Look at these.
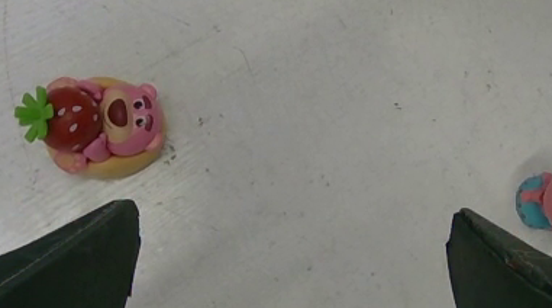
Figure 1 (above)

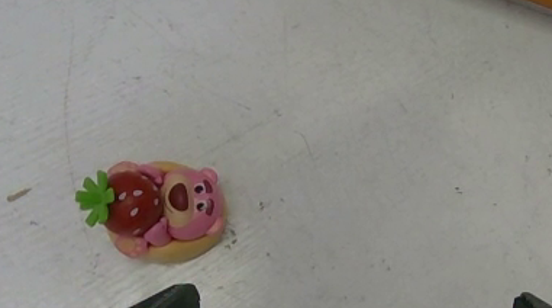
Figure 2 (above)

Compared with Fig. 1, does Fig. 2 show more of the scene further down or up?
Up.

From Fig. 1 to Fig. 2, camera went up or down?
Up.

